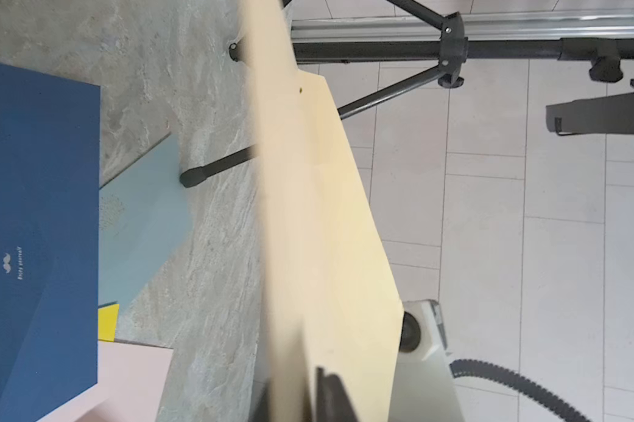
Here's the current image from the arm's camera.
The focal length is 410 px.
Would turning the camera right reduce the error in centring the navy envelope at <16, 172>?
no
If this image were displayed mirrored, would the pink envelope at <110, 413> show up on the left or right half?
right
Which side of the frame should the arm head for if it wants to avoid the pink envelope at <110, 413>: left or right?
right
